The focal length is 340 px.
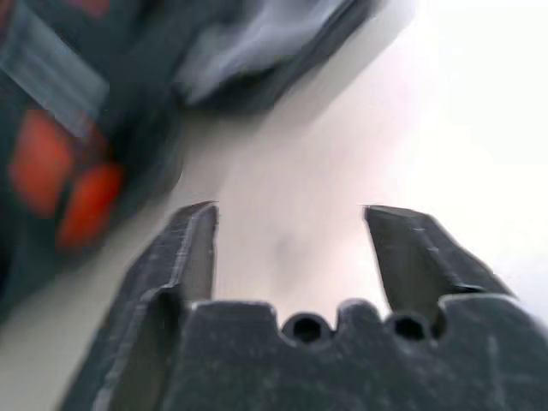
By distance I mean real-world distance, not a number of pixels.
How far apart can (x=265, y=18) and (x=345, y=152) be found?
0.239 feet

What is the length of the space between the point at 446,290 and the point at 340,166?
0.320 ft

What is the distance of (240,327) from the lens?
57 mm

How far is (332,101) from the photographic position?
0.17m

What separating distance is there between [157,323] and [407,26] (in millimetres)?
186

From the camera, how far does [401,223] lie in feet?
0.27

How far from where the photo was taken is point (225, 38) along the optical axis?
157 mm

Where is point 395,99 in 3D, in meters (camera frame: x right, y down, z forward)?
(0.060, -0.050, 0.166)

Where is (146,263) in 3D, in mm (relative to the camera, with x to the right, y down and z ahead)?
(-25, 12, 67)

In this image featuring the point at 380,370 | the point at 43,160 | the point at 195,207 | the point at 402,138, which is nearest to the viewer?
the point at 380,370

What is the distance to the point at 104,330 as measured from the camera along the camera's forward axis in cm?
6.2

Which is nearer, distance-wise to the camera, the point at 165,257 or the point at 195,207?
the point at 165,257

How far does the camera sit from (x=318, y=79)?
17.0cm

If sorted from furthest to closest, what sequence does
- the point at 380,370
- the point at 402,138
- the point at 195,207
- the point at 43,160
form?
the point at 402,138, the point at 43,160, the point at 195,207, the point at 380,370

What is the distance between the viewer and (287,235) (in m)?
0.15

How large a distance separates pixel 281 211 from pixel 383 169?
0.05 metres

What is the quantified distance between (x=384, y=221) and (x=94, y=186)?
0.12 m

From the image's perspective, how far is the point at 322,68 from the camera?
0.17m

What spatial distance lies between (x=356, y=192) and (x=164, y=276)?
10.7 centimetres

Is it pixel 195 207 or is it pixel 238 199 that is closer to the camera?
pixel 195 207

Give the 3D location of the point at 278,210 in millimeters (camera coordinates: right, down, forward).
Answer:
(3, 3, 152)

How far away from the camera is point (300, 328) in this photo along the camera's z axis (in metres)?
0.06

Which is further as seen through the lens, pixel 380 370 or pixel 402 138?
pixel 402 138
